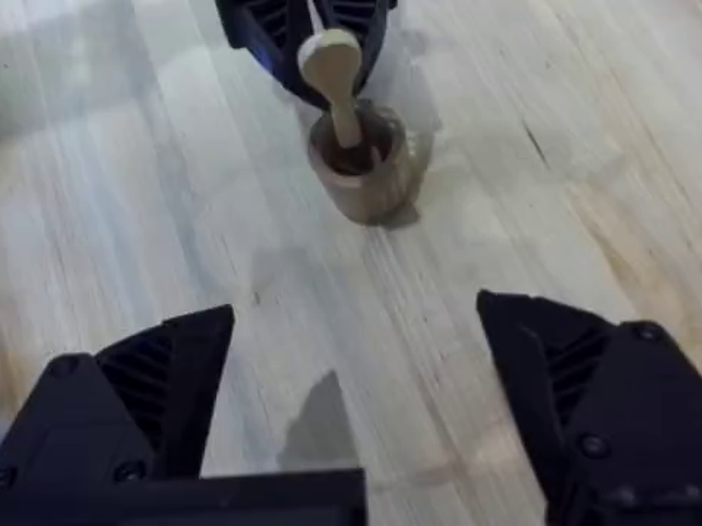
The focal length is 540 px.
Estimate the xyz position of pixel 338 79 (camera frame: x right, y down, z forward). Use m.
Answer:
(-0.005, -0.074, 0.214)

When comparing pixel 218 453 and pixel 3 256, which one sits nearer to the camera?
pixel 218 453

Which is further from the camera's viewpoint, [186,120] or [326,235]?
[186,120]

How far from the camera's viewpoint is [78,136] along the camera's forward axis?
0.415 m

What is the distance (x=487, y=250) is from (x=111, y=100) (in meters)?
0.310

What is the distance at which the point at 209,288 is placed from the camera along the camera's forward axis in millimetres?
365

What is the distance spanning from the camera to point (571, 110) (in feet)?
1.158

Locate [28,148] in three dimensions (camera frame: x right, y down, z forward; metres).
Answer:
(-0.254, -0.091, 0.420)

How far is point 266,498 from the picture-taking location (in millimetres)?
84

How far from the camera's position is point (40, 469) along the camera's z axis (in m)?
0.099

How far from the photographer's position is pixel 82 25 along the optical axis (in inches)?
17.45

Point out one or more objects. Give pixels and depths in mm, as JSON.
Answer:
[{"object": "spoon", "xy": [334, 66], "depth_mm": 206}, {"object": "tan-brown container", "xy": [367, 165], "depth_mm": 310}]

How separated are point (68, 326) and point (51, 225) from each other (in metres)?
0.080

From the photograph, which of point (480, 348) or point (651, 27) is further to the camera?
point (651, 27)

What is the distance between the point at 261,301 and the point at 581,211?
0.214m

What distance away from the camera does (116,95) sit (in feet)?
1.376

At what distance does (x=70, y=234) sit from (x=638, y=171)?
0.394 metres

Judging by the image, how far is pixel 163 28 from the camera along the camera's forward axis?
0.428 metres
